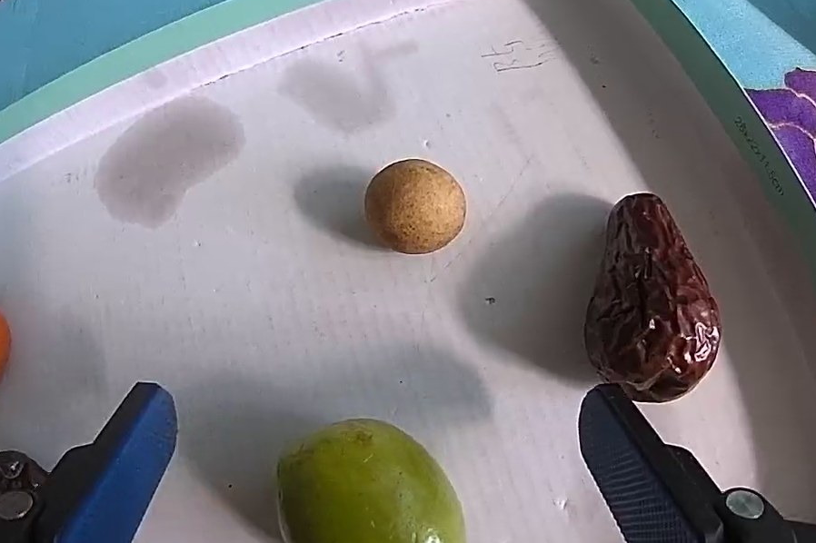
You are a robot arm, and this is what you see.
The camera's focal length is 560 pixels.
Q1. The small tan ball-shaped fruit at <413, 198>: how wide? No need to be exact.
A1. Something like 26 mm.

Q2. i need the depth for the small tan ball-shaped fruit at <413, 198>
No need to be exact.
A2. 140 mm or so.

Q3. Straight-line distance, the green fruit at <373, 529> to the tray at <161, 214>? No need to be exact.
A3. The distance is about 126 mm.

Q4. In terms of distance to the camera, which is greater: the tray at <161, 214> or the green fruit at <373, 529>?
A4. The tray, it's more distant.

